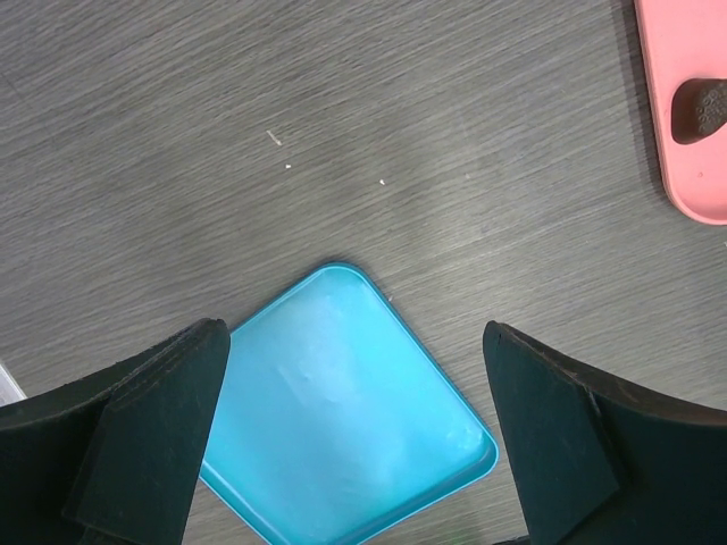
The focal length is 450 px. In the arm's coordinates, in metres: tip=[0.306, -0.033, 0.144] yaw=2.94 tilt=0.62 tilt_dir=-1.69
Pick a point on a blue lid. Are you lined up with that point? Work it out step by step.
Blue lid: pixel (342, 432)
Going straight down, the gripper lands at: (368, 251)
Offset right in the image ≈ -0.017 m
Offset up in the image ≈ -0.130 m
Image right, in the arm's axes = (cos(yaw), sin(yaw)) = (cos(2.94), sin(2.94)) = (-0.980, 0.200)
Image up, in the arm's axes = (-sin(yaw), cos(yaw)) = (-0.200, -0.980)
Move = offset right · image right + offset up · image up = -0.017 · (-0.980, 0.200) + (-0.130) · (-0.200, -0.980) = (0.043, 0.124) m
New position = tip + move = (0.306, -0.033) + (0.043, 0.124) = (0.349, 0.091) m
Length of the move = √(0.043² + 0.124²) = 0.131 m
Lined up (within 0.02 m)? 0.131 ≥ 0.02, so no
